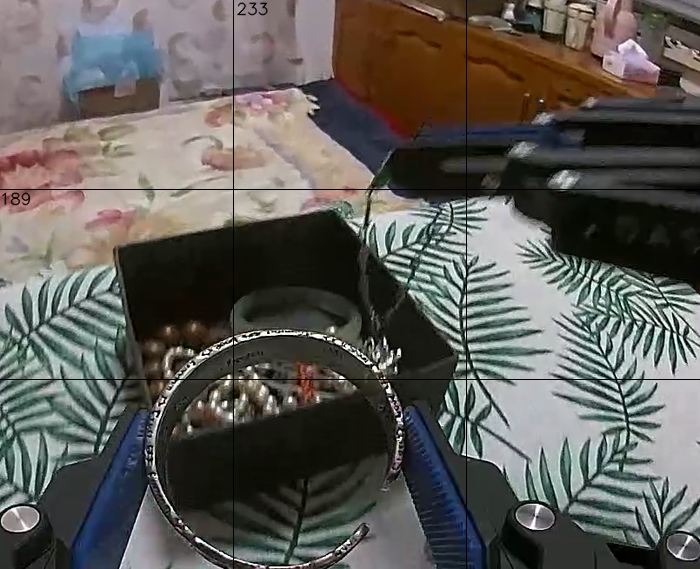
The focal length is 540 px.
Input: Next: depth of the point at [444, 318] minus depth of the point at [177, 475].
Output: 144 mm
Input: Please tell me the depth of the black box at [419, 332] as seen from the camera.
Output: 246 mm
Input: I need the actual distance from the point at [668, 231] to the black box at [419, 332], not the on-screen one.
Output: 161 mm
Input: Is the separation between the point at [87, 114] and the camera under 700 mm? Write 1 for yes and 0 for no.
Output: 0
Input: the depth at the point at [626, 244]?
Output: 97 mm
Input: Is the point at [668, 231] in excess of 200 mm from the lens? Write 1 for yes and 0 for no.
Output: 0
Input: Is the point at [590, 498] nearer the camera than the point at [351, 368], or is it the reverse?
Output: the point at [351, 368]
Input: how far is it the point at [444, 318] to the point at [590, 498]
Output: 142 mm
